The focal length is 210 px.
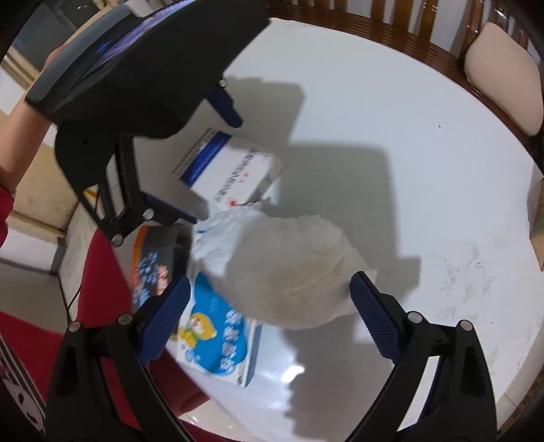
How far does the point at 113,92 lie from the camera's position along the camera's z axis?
0.030 meters

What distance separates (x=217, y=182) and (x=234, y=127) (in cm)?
6.2

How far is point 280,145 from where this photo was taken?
0.602ft

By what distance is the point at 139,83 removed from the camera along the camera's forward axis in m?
0.031

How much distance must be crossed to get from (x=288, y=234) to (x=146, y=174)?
20.1cm

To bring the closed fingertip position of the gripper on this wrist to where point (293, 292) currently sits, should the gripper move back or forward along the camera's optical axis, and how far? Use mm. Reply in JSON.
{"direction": "back", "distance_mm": 20}

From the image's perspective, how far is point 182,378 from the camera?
0.145 meters

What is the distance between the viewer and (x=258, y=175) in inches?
6.12

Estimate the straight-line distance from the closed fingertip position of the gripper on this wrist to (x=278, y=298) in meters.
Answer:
0.021

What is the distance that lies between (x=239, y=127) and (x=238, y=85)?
0.264ft

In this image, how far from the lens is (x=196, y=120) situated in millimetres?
223

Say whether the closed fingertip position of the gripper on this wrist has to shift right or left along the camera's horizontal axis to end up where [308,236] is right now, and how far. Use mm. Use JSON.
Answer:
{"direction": "right", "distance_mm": 20}

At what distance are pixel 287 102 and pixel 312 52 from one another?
119mm

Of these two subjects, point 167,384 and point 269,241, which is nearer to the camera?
point 269,241

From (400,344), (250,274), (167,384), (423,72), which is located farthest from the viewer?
(423,72)

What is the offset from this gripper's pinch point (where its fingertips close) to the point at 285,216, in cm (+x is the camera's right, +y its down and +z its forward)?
(0.9, -3.8, 3.3)

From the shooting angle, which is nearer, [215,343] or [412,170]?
[215,343]

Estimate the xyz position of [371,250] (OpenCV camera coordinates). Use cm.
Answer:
(7.2, 2.3, 14.0)

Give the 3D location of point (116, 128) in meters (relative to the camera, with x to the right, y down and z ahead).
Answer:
(-0.046, -0.027, 0.045)

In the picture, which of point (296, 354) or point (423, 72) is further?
point (423, 72)

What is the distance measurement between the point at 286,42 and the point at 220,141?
229mm

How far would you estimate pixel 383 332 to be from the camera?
0.071 meters

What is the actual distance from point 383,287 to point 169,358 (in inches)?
8.02

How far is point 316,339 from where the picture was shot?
130mm

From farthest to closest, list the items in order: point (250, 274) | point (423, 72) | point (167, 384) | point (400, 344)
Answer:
point (423, 72) → point (167, 384) → point (250, 274) → point (400, 344)

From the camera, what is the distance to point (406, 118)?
0.162 meters

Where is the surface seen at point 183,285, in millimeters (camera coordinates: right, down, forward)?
(-48, 36, 101)
